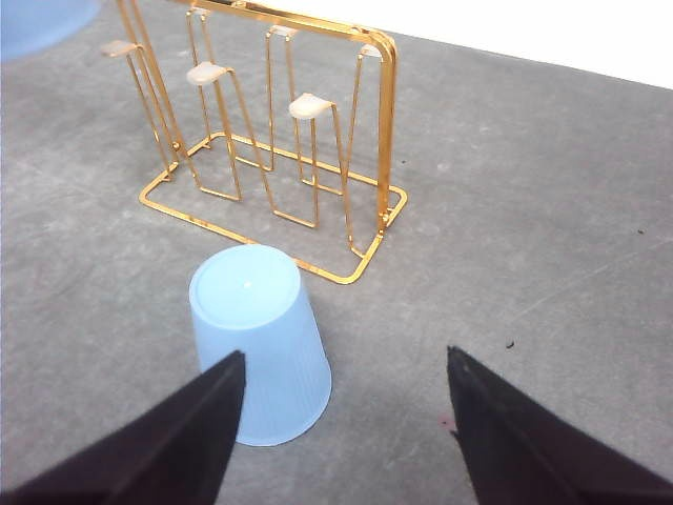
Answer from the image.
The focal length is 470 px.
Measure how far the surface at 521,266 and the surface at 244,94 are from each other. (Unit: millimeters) ~388 mm
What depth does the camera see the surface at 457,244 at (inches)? ~16.2 in
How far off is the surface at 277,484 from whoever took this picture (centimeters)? ~27.9 cm
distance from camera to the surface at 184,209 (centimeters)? ~44.2 cm
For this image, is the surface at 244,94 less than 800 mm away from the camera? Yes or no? yes
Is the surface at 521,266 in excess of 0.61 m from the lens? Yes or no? no
